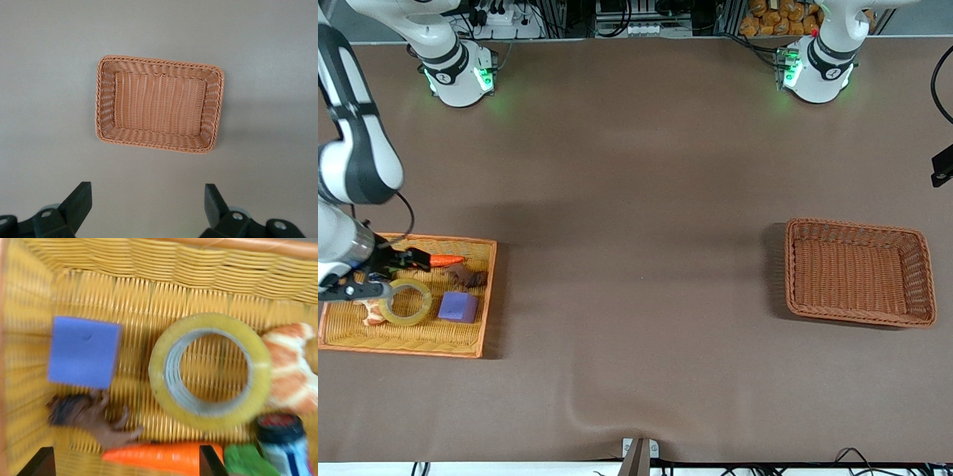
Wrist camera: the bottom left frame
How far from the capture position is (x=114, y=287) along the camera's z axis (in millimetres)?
280

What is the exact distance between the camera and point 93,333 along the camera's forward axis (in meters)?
0.231

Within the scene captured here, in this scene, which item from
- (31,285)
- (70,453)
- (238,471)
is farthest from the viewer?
(70,453)

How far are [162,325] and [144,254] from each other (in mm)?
86

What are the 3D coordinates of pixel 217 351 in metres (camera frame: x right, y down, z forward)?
(0.068, -0.007, 0.291)

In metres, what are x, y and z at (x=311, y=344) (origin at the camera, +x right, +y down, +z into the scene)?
(0.174, -0.014, 0.291)

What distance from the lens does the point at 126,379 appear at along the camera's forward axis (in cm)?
29.6

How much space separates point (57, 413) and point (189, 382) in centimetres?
15.6

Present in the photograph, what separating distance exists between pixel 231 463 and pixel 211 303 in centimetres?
17.8

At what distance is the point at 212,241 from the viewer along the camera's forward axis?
19.8 centimetres

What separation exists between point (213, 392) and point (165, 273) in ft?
0.485

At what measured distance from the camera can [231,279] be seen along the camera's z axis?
0.248m

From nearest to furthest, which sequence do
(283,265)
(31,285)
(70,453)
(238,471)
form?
(283,265) < (31,285) < (238,471) < (70,453)

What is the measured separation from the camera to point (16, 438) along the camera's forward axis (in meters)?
0.256

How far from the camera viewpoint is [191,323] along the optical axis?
233mm

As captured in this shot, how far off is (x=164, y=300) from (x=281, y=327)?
0.132 m

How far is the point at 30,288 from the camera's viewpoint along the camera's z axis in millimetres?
245

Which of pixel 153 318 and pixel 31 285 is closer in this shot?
pixel 31 285

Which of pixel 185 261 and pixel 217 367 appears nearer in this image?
pixel 185 261

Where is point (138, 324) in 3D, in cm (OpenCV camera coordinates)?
(-2.4, -3.8, 28.7)

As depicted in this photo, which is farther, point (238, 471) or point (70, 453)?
point (70, 453)

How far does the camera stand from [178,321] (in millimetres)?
239

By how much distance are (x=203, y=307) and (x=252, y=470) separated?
0.605 feet
